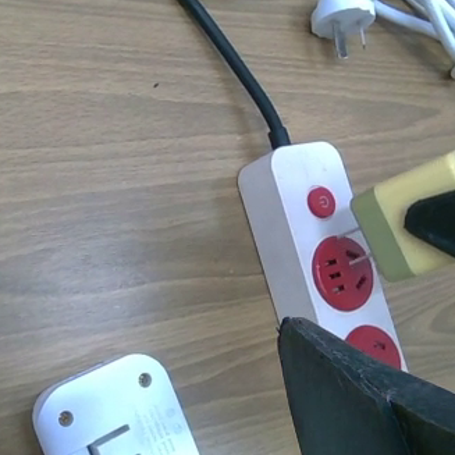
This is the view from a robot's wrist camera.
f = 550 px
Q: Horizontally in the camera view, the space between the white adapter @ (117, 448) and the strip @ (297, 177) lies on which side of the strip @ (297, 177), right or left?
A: left
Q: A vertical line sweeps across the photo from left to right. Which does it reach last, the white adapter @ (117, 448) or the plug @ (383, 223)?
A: the plug
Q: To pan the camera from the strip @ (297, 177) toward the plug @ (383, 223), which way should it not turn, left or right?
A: left
